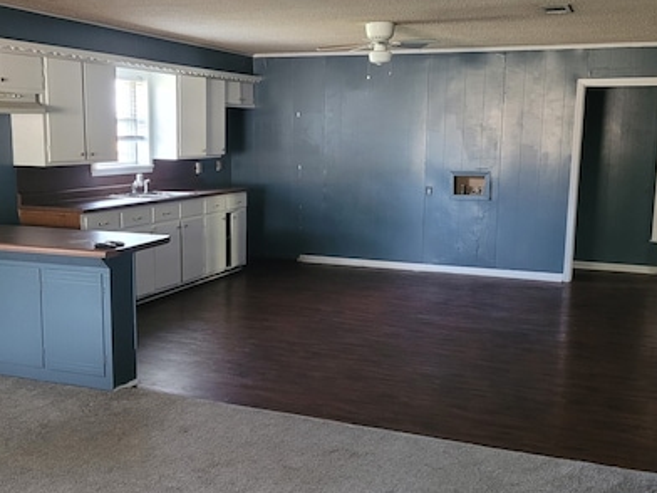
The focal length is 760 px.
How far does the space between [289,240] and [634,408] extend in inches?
203

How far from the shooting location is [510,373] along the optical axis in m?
4.84

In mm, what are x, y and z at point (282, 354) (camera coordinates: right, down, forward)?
(-313, 728, 5133)

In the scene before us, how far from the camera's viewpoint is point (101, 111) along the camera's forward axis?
6.14 m

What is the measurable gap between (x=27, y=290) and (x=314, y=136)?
4718 mm

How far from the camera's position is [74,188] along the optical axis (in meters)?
6.41

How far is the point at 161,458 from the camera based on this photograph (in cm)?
345

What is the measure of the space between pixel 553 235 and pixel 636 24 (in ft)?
7.96

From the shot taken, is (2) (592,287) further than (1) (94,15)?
Yes

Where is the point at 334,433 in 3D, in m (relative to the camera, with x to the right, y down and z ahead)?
(0.03, 0.93, 3.79)

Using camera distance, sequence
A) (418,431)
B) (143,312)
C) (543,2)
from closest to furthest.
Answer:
(418,431)
(543,2)
(143,312)

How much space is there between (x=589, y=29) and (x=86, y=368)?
4.78 metres

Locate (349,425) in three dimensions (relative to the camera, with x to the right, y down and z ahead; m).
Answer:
(0.11, 0.91, 3.92)

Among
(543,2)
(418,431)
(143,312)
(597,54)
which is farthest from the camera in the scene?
(597,54)

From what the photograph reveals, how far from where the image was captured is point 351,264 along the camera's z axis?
28.2 feet

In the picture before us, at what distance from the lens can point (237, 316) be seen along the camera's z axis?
6164 millimetres

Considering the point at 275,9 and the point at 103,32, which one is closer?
the point at 275,9

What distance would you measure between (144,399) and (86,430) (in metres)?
0.48

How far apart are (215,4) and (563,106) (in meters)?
4.04

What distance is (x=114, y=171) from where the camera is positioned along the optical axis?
6946 millimetres

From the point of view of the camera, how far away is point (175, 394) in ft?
14.1

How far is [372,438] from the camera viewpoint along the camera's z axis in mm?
3749

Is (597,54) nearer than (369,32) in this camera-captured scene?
No
